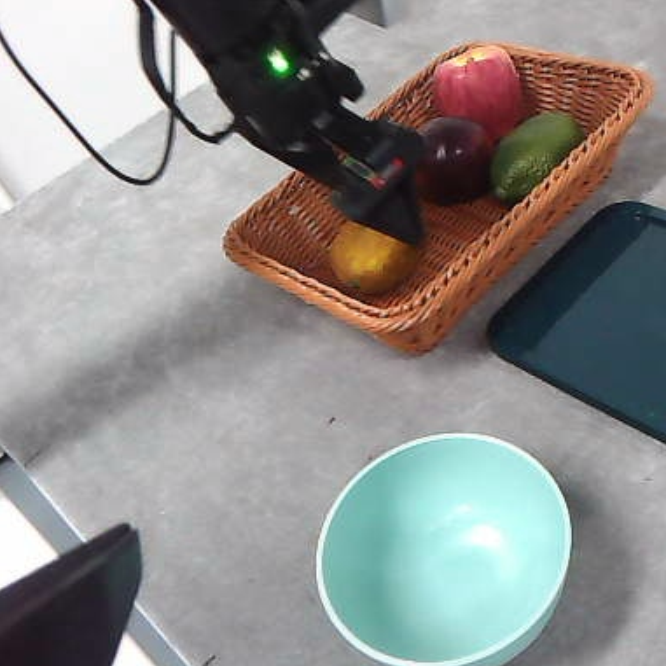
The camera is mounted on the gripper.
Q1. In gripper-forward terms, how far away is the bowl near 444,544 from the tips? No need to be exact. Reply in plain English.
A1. Looking down the gripper's axis, the fingertips are behind the bowl near 444,544 by 25 cm.

